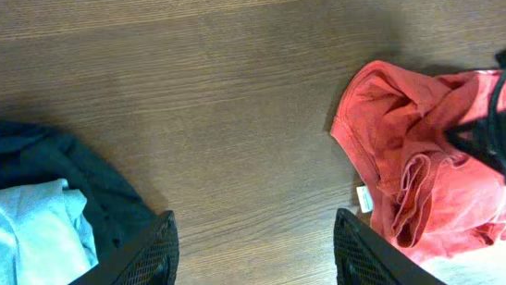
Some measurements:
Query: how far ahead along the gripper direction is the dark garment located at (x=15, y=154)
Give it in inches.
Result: 6.3 in
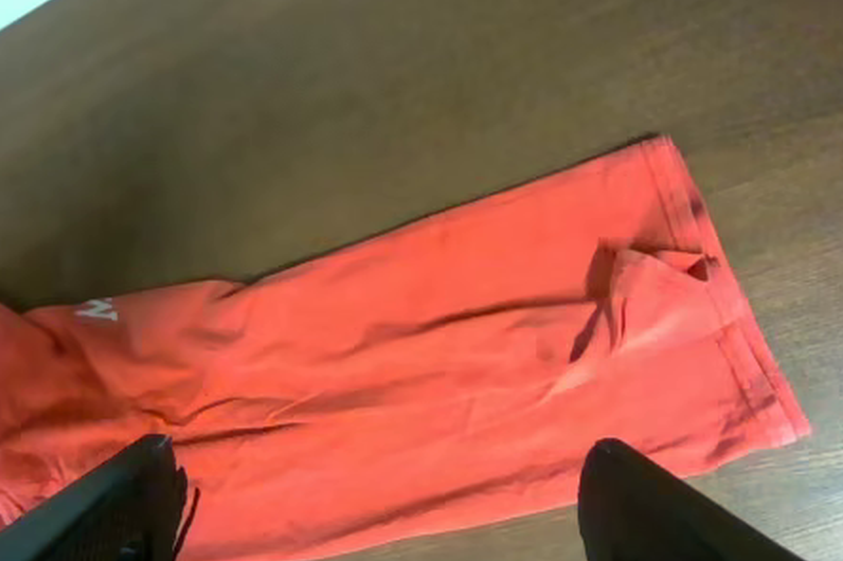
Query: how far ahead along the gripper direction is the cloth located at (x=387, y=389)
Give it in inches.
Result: 11.1 in
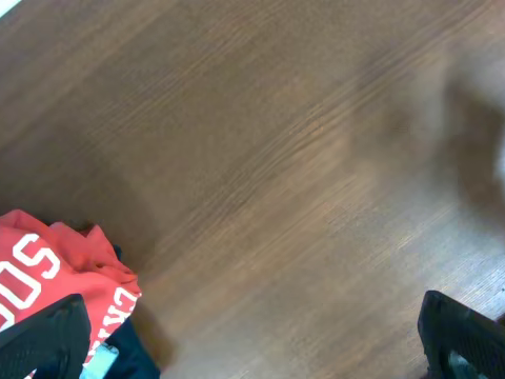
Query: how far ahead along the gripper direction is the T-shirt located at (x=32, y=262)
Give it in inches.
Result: 8.2 in
